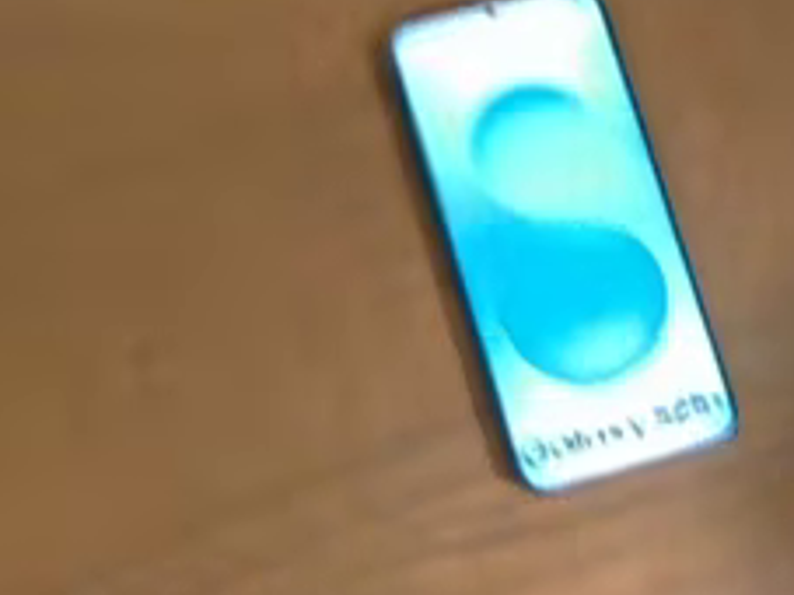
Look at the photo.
Query: Compute the depth of the phone in camera coordinates.
Result: About 0.37 metres.
Query: Find the true width of the phone.
Result: About 0.07 metres.
Query: In the real world, how long is the phone?
Result: About 0.16 metres.
